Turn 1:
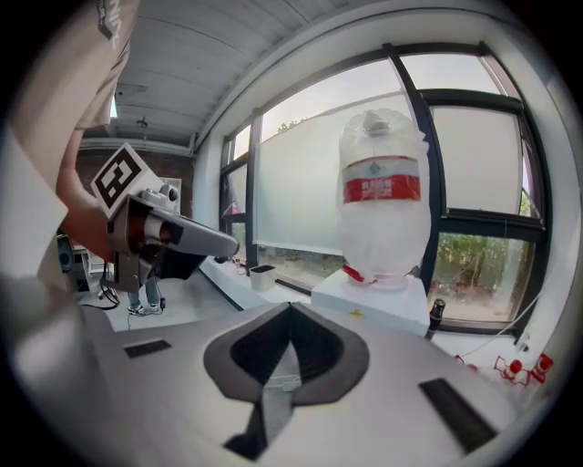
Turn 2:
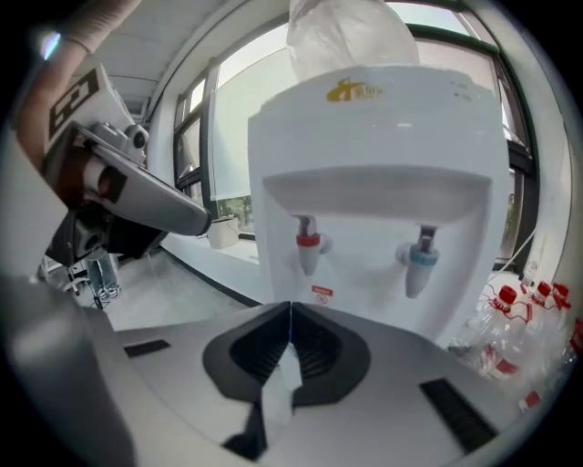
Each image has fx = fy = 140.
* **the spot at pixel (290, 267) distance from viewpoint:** 0.2 m
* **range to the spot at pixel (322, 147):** 0.1 m
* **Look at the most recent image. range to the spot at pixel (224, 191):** 1.2 m
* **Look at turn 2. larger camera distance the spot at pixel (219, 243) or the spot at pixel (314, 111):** The spot at pixel (219, 243)
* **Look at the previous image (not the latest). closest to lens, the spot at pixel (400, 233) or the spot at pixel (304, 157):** The spot at pixel (400, 233)
